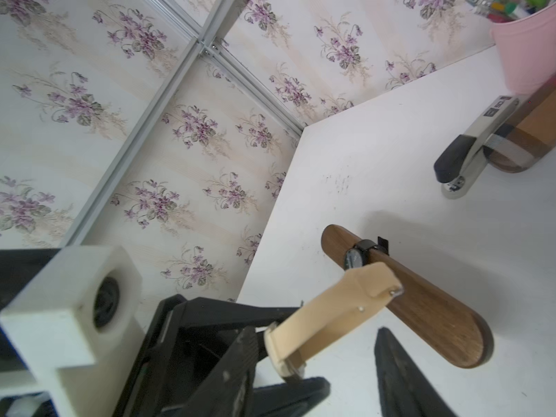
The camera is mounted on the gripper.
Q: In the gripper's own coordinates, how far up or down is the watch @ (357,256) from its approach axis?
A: Down 0.111 metres.
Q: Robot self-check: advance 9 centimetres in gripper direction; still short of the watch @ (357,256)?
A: Yes.
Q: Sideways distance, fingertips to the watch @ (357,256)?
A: Right 0.059 metres.
